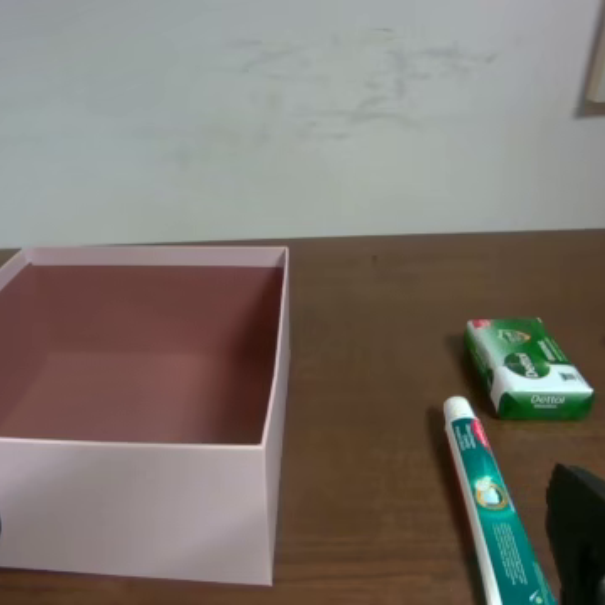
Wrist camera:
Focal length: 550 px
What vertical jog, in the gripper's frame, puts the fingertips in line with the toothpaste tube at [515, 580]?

Down 14.3cm

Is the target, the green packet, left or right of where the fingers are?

Right

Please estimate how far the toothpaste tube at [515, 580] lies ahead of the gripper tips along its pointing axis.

9.7cm

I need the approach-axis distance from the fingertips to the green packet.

21.5cm

